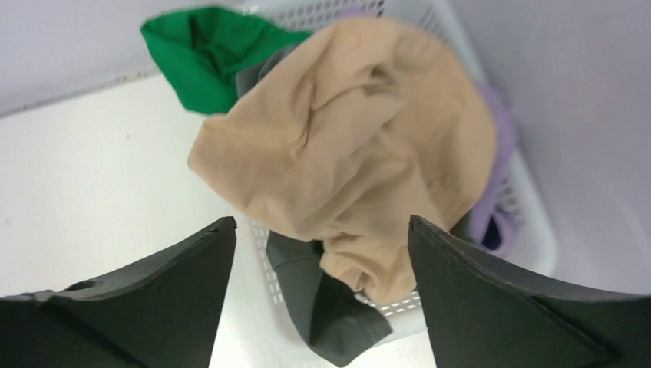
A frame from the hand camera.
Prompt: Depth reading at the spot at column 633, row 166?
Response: 22.1cm

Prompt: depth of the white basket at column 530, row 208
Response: 29.7cm

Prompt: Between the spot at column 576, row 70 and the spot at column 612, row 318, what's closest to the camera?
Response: the spot at column 612, row 318

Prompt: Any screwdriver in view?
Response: no

